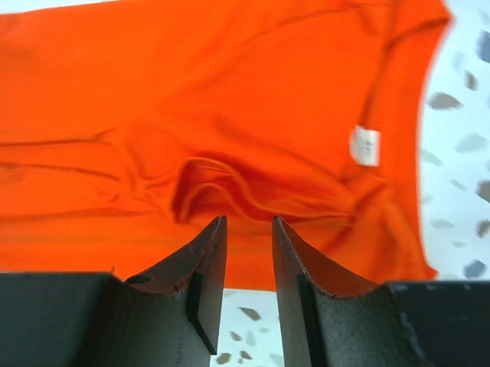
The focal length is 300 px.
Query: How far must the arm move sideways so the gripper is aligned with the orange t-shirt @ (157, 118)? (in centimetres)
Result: Left: 7.0 centimetres
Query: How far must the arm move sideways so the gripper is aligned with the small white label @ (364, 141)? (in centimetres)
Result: Right: 8.3 centimetres
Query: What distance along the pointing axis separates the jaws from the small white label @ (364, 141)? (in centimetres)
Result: 8.2 centimetres
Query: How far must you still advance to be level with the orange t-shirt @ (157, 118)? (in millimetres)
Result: 104 millimetres
